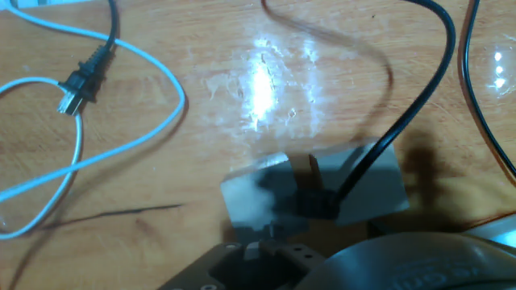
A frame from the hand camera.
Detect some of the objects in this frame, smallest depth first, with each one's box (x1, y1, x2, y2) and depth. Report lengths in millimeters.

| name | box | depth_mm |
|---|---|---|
| black power plug | [57, 46, 113, 116] | 269 |
| black cable | [104, 0, 119, 50] | 280 |

